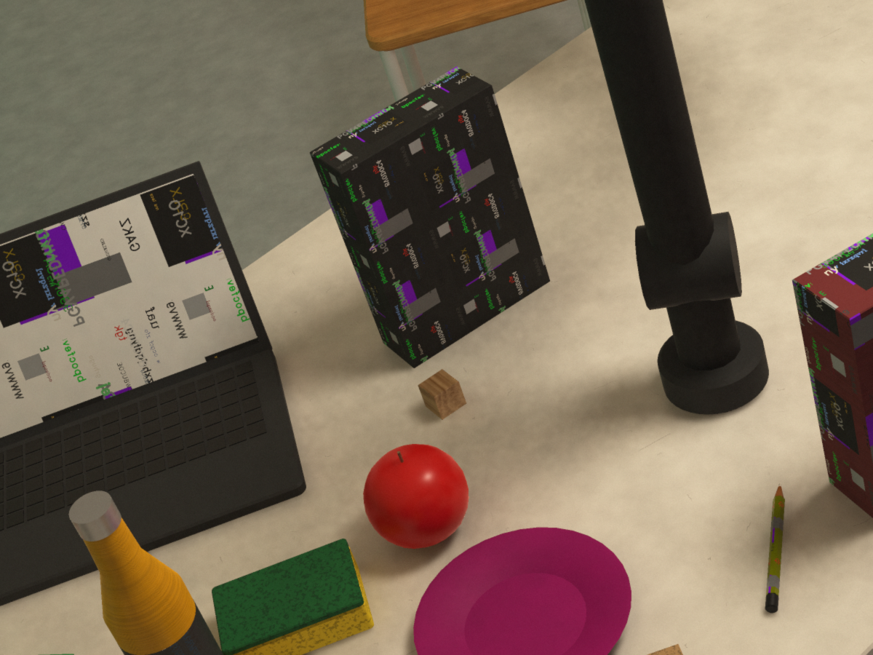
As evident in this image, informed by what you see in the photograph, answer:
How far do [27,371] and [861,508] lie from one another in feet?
2.54

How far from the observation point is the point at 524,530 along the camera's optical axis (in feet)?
4.16

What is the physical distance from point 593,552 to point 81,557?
1.473 feet

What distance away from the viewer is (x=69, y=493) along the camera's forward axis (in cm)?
146.6

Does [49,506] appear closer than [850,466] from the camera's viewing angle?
No

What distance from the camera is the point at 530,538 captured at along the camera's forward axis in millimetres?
1263

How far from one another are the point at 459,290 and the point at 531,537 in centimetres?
29.4

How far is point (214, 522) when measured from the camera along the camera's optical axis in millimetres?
1392

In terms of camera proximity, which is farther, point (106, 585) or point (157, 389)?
point (157, 389)

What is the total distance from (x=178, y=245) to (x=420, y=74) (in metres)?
2.01

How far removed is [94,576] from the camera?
1391mm

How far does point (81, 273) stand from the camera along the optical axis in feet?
5.00

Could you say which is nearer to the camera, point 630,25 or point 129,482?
point 630,25

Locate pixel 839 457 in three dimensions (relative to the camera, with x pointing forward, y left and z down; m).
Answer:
(1.202, -0.294, 0.095)

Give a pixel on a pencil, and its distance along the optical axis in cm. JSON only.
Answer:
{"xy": [775, 552], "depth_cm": 119.3}

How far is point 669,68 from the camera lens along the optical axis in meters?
1.14

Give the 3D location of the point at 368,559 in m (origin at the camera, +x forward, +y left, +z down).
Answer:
(1.316, 0.054, 0.185)

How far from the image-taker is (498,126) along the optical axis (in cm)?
142.6

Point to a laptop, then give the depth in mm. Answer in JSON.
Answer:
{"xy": [132, 379], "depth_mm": 1547}
